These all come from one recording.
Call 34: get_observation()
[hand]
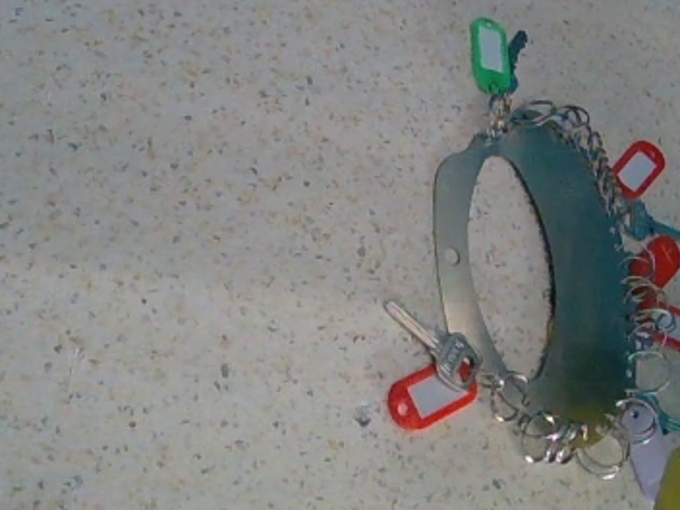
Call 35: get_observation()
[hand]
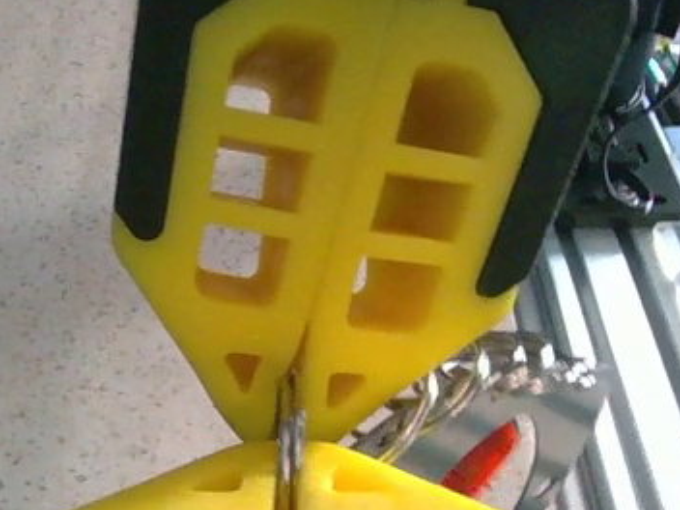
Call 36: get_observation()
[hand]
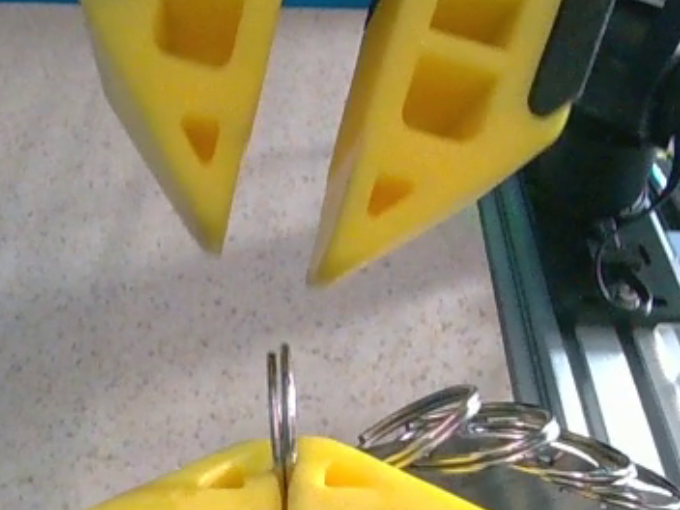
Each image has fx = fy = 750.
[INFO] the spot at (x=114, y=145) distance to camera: 51 centimetres
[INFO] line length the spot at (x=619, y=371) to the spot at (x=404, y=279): 12 centimetres
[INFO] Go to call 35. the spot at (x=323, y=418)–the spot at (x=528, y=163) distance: 4 centimetres
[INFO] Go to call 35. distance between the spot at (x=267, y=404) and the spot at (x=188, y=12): 5 centimetres
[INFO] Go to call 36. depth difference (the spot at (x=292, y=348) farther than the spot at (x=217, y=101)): 30 centimetres
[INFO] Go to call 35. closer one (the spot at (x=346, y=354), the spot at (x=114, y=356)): the spot at (x=346, y=354)
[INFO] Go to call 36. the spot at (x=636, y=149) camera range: 42 centimetres
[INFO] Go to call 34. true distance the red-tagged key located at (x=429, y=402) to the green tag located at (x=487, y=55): 19 centimetres
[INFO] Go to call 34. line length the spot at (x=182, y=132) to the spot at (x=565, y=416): 22 centimetres
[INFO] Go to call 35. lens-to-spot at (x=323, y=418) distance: 10 centimetres
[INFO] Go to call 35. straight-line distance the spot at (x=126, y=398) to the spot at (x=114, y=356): 2 centimetres
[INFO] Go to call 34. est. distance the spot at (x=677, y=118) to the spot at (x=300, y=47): 27 centimetres
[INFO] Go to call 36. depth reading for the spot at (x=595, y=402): 39 centimetres
